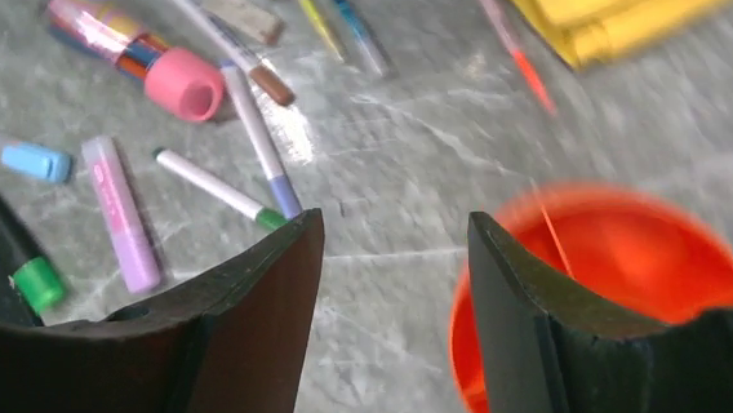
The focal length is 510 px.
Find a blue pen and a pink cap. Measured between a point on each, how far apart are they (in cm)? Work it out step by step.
Blue pen: at (368, 48), depth ≈ 34.6 cm
Pink cap: at (185, 84), depth ≈ 33.0 cm
Gap across the image ≈ 12.1 cm
Depth gap = 34.6 - 33.0 = 1.6 cm
Straight-line distance = sqrt(gap across the image^2 + depth gap^2) = sqrt(12.1^2 + 1.6^2) = 12.2 cm
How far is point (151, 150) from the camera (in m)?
0.38
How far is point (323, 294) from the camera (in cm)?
36.1
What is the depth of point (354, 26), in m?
0.34
